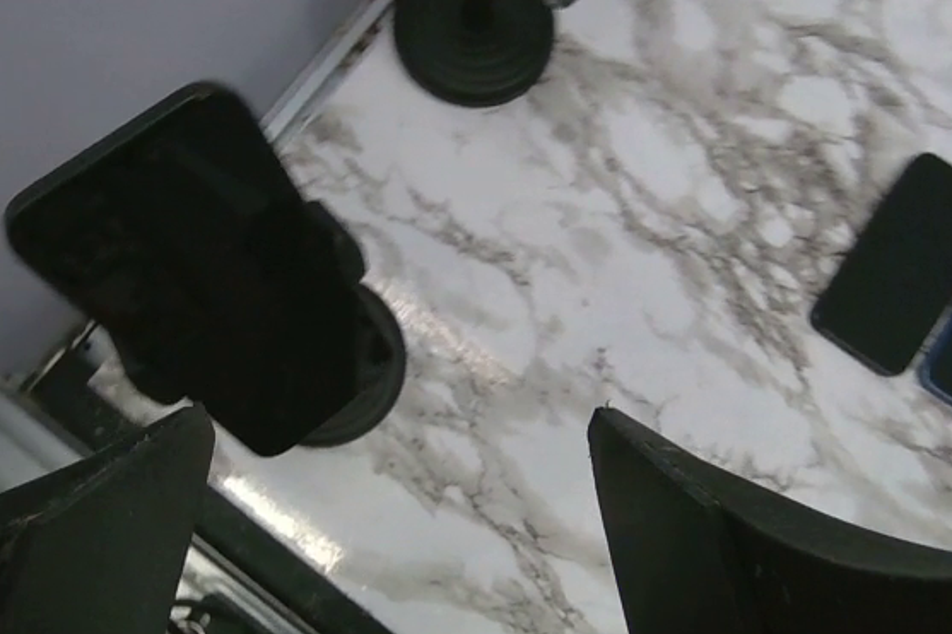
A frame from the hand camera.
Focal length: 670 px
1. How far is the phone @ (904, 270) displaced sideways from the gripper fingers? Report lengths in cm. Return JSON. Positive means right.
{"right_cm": 32.1}
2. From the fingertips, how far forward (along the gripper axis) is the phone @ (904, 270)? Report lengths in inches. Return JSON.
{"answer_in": 9.2}
